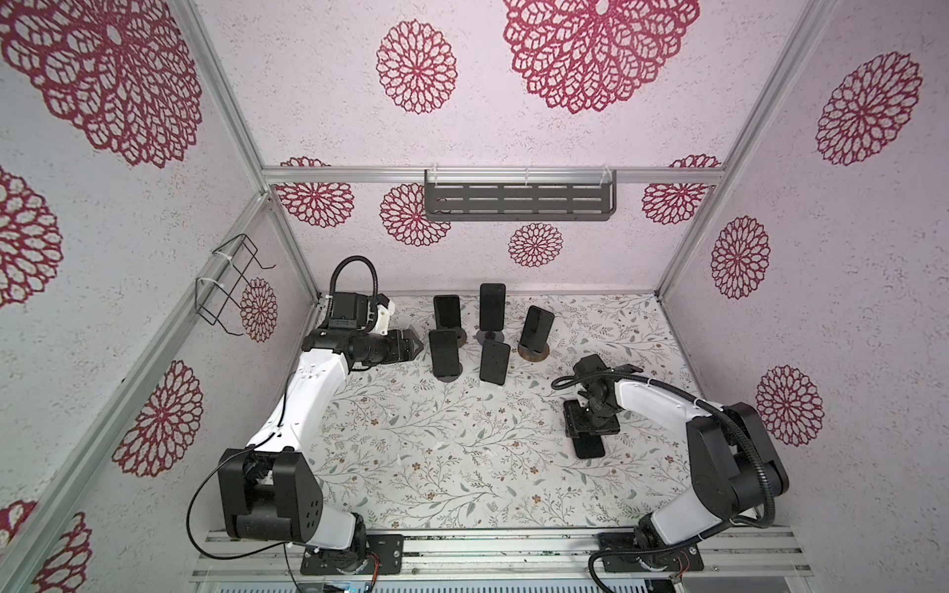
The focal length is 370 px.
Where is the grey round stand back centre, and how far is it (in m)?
(495, 335), 1.121 m
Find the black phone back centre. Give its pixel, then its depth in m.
(493, 300), 1.021 m
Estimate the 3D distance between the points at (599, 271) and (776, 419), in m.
0.628
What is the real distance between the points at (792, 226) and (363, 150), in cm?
98.7
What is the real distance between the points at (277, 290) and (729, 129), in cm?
124.2
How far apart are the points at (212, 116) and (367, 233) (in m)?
0.430
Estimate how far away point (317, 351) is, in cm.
56.7
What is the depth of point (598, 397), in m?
0.701
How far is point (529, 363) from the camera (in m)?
1.061
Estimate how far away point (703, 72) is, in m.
0.794
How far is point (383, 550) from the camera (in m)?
0.755
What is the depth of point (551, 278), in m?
1.260
